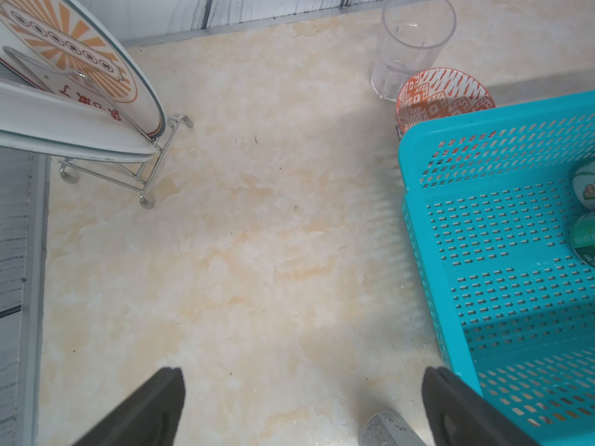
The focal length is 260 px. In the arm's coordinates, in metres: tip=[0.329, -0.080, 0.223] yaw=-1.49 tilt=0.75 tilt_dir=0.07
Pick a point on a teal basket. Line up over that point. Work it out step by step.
Teal basket: at (546, 327)
Where the gripper would land: (292, 326)
Offset right in the picture ~ 0.285 m
Offset up in the picture ~ -0.002 m
Picture right, in the arm's axes = (cos(yaw), sin(yaw)) = (cos(-1.49), sin(-1.49)) = (0.081, -0.997)
Picture up, in the arm's axes = (-sin(yaw), cos(yaw)) = (0.997, 0.081)
Move = offset right * picture right + offset up * picture up = 0.285 * (0.081, -0.997) + (-0.002) * (0.997, 0.081) = (0.021, -0.284) m
Goal = tip + move = (0.329, -0.080) + (0.021, -0.284) = (0.350, -0.364) m
Length of the move = sqrt(0.021**2 + (-0.284)**2) = 0.285 m
Lined up before the move (within 0.02 m)? 0.285 >= 0.02, so no
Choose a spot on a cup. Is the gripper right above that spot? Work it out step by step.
Cup: at (419, 19)
Where the gripper would land: (292, 326)
Offset right in the picture ~ 0.152 m
Offset up in the picture ~ 0.325 m
Picture right, in the arm's axes = (cos(yaw), sin(yaw)) = (cos(-1.49), sin(-1.49)) = (0.081, -0.997)
Picture up, in the arm's axes = (-sin(yaw), cos(yaw)) = (0.997, 0.081)
Move = offset right * picture right + offset up * picture up = 0.152 * (0.081, -0.997) + 0.325 * (0.997, 0.081) = (0.336, -0.125) m
Goal = tip + move = (0.329, -0.080) + (0.336, -0.125) = (0.665, -0.205) m
Length of the move = sqrt(0.336**2 + (-0.125)**2) = 0.358 m
Lined up (within 0.02 m)? 0.358 >= 0.02, so no
